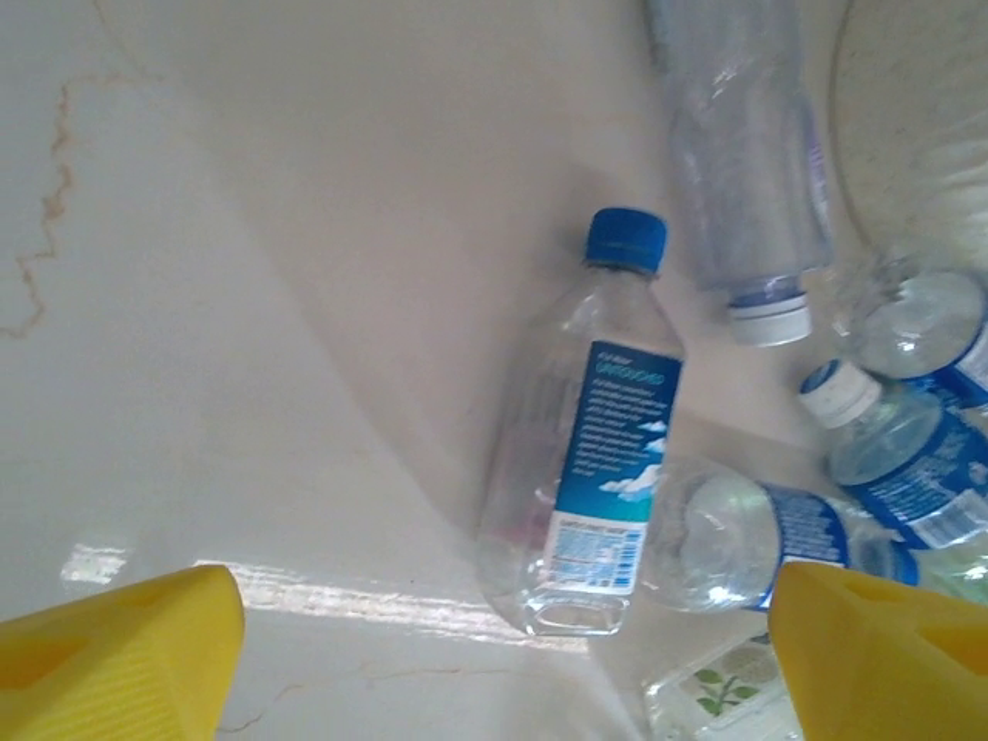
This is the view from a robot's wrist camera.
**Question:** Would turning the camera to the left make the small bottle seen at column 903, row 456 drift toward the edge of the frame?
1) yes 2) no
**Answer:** 1

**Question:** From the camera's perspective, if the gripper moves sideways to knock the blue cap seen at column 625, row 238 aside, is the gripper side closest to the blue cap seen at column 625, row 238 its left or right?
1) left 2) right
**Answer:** 2

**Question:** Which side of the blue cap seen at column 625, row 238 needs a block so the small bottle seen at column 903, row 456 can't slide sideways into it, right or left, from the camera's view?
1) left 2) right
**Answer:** 2

